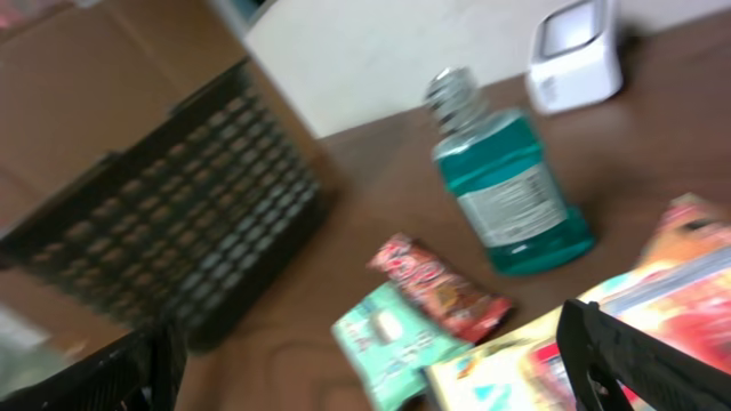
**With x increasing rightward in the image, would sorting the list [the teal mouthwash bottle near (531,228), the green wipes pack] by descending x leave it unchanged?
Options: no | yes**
yes

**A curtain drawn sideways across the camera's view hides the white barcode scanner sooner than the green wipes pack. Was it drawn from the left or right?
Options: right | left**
right

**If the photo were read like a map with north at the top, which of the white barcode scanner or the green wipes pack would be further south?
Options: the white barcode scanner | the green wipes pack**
the green wipes pack

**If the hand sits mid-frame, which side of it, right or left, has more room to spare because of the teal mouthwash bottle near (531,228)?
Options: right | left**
left

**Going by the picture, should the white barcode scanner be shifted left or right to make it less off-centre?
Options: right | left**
left

